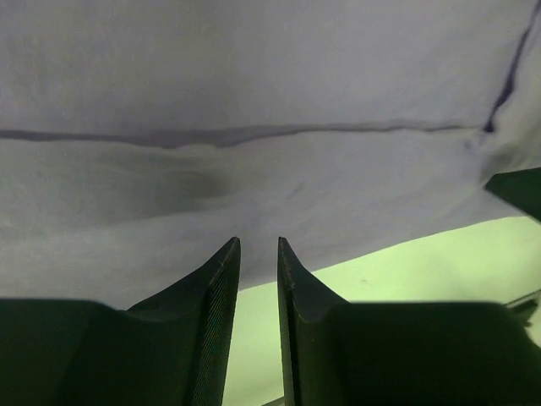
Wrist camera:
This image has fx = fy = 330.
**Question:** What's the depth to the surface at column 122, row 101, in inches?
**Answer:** 4.9

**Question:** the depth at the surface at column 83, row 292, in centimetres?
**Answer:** 15.7

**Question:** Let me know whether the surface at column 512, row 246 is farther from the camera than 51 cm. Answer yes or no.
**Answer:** No.

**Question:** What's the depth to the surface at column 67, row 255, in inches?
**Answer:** 5.7

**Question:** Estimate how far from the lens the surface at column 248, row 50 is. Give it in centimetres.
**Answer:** 13.6

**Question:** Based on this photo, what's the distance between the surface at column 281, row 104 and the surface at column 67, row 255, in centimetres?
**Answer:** 11.8

